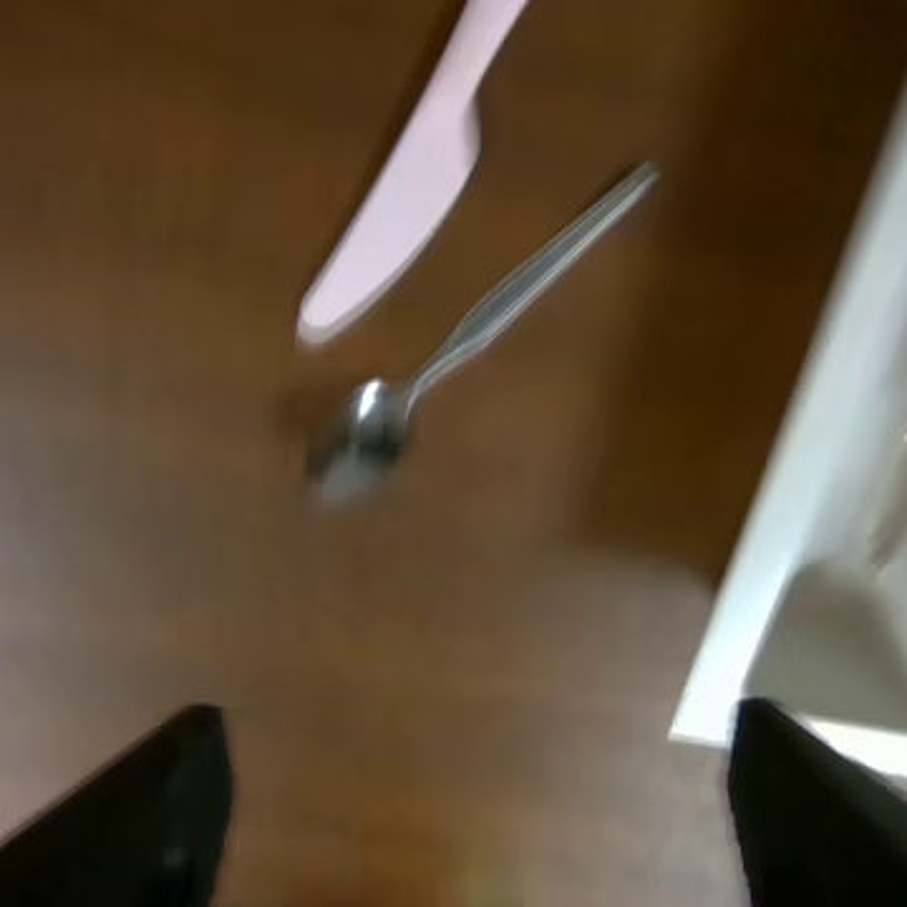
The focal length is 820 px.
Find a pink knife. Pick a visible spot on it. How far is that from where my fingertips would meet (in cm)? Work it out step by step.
Where the fingertips would meet: at (479, 745), depth ≈ 9.5 cm
Pink knife: at (419, 185), depth ≈ 24.1 cm
Forward = object depth - fingertip depth = 24.1 - 9.5 = 14.6 cm
Right of the fingertips ≈ -1.9 cm
Down from the fingertips ≈ -11.3 cm
Straight-line distance = sqrt(forward^2 + right^2 + down^2) = sqrt(14.6^2 + (-1.9)^2 + (-11.3)^2) = 18.6 cm
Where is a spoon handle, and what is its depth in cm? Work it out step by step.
Pixel: (497, 311)
Edges: (411, 393), (649, 164)
Size in pixels = sqrt((649 - 411)^2 + (393 - 164)^2) = 330 px
Actual size ≈ 10.1 cm
Distance = focal length * actual size / size in pixels = 820 * 10.1 / 330 = 25.1 cm
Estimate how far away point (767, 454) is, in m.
0.277
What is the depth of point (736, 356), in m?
0.265
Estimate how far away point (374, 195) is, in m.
0.241
